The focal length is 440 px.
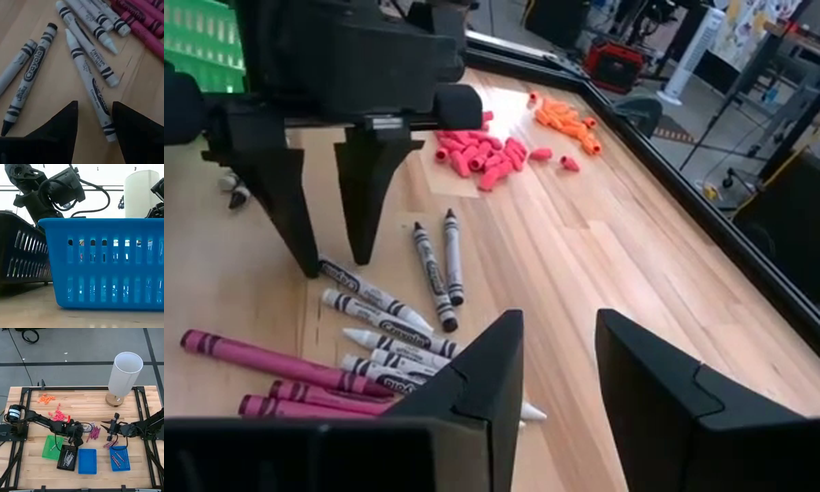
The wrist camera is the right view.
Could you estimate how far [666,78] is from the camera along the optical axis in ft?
12.262

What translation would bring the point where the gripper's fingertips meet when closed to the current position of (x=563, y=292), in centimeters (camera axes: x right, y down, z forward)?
(3.2, 1.4, 20.0)

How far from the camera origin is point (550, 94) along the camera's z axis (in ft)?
2.071

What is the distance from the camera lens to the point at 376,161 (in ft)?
0.789

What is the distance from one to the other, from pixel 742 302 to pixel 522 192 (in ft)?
0.706

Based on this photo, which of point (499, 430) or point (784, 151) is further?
point (784, 151)

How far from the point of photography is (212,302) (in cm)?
22.0

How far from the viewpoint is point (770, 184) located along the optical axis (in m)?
2.049

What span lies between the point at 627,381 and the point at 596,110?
1.989 feet

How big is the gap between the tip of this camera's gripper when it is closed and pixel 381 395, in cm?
12.8

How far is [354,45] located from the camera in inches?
6.64

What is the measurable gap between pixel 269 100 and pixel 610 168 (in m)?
0.374

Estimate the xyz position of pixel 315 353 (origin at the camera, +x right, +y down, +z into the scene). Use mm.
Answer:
(-83, 51, 216)

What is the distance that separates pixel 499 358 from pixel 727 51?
459.2 centimetres

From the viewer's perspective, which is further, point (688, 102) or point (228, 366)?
point (688, 102)

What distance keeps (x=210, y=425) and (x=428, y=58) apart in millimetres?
177

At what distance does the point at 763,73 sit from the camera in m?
3.424

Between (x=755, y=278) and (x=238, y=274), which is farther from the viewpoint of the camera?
(x=755, y=278)

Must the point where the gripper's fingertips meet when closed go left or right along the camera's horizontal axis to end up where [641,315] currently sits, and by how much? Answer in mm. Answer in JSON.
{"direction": "right", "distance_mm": 91}

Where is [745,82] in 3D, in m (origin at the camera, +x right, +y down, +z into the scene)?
(1.974, -1.271, 3.305)

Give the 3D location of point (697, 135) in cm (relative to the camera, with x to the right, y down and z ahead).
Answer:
(162.7, -86.8, 339.1)

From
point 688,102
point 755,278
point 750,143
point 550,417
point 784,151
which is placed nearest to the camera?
point 550,417

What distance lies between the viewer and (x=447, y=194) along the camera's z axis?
354 millimetres

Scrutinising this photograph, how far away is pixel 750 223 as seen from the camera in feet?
6.859

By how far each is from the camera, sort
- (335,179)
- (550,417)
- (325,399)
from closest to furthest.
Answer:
(325,399) < (550,417) < (335,179)

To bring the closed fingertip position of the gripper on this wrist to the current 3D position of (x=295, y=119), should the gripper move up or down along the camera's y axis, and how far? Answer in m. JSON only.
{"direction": "up", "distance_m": 0.078}

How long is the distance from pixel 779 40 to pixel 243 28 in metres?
3.844
